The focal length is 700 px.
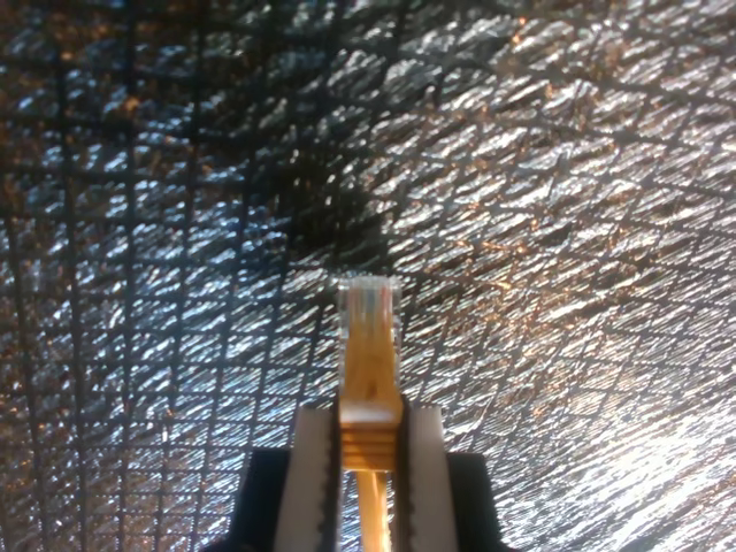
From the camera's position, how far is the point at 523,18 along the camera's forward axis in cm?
10.3

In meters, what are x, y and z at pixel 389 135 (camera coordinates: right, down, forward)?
(0.002, -0.022, 0.113)

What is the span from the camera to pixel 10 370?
133 millimetres

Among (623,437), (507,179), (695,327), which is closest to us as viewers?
(507,179)

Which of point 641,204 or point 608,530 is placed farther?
point 608,530

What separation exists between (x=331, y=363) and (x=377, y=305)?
2.5 centimetres

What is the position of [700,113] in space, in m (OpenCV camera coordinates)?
(0.055, -0.027, 0.120)

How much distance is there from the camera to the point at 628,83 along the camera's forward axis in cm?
11.3

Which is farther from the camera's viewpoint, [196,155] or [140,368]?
[140,368]

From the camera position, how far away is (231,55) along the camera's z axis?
0.325ft

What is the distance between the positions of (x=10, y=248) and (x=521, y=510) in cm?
14.4

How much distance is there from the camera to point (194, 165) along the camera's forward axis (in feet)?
0.360

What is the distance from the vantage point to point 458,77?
0.108 meters

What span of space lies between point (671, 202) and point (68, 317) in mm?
113

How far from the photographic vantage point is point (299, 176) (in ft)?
0.376

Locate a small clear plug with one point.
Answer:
(368,300)

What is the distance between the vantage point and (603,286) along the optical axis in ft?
0.472

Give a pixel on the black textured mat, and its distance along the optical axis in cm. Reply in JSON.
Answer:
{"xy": [552, 206], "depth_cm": 12.8}

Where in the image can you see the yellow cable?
[370, 380]

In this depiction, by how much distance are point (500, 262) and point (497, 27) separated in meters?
0.047
